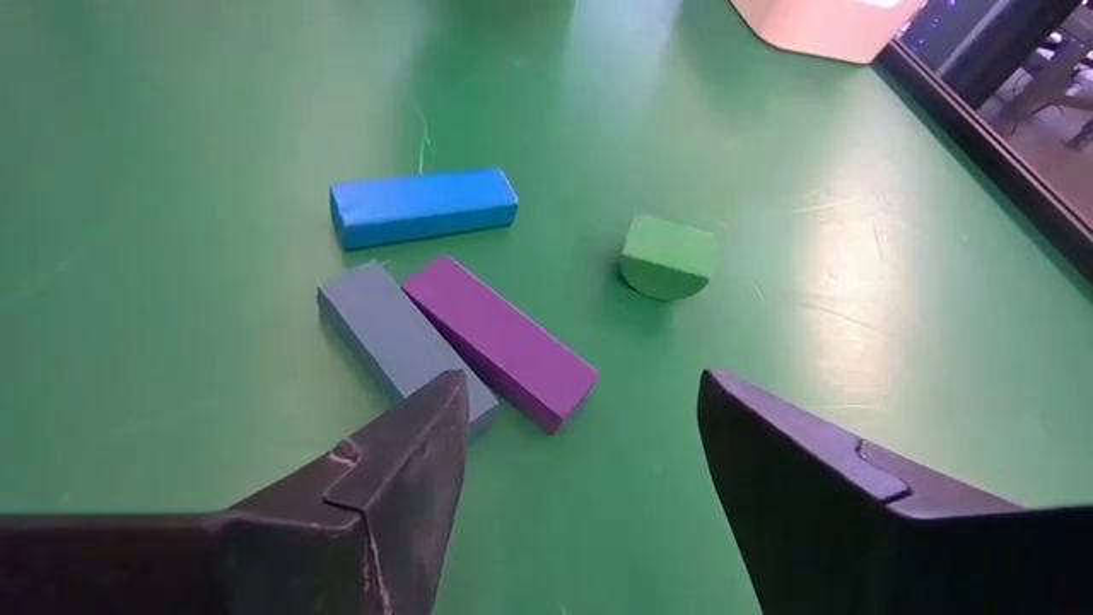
Operator: Left or right: which way does the small green block seen at [665, 257] travel to reach the purple bar seen at [497, 342] in this shot?
Robot: left
Operator: The blue bar seen at [424, 202] stays put; if you carried the small green block seen at [665, 257] there, would you move it right or left across the image?
Robot: left
Operator: Compared with the small green block seen at [665, 257], is the grey-blue bar seen at [391, 335] on the right or the left in the picture?
Robot: left
Operator: quick one: in the image, would the grey-blue bar seen at [391, 335] go down or up to get to the blue bar seen at [424, 202]?
Robot: up
Operator: When the purple bar seen at [497, 342] is moved to the blue bar seen at [424, 202], is the motion up or down in the image?
Robot: up
Operator: Is the width of the blue bar seen at [424, 202] over 6 cm? True or false?
Robot: false
Operator: Is the small green block seen at [665, 257] over 2 cm wide? True or false?
Robot: true
